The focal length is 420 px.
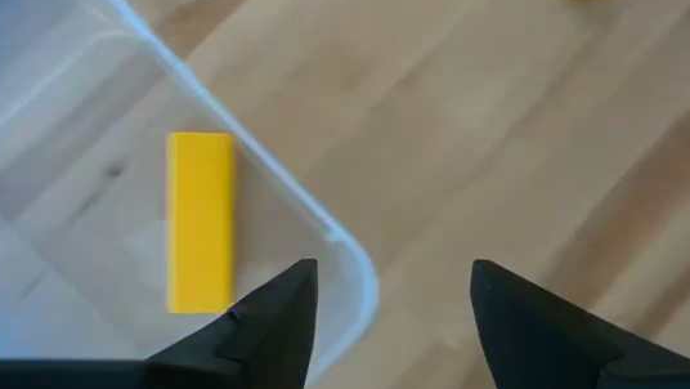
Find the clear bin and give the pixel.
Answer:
[336,249]

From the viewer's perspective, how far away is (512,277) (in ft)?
0.305

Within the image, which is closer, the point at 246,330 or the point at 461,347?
the point at 246,330

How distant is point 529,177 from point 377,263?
103 millimetres

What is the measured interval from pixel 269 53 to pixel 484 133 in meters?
0.129

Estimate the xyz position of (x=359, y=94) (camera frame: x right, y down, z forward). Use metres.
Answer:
(0.009, -0.055, 0.234)

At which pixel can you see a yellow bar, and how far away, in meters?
(200, 222), 0.210 meters

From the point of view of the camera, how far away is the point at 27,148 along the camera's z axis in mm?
224

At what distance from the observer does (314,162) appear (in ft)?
0.766

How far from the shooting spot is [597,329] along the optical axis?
68mm

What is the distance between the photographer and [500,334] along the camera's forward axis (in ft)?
0.286

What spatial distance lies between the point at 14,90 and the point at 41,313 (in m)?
0.117

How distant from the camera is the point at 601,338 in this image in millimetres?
65

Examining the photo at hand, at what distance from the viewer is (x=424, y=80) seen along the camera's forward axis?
0.777 feet

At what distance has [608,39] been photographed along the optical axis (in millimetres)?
244

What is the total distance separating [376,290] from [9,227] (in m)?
0.198

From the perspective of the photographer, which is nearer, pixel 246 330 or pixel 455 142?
pixel 246 330

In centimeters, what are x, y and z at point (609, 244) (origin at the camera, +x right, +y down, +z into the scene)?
(16.2, 3.0, 24.5)
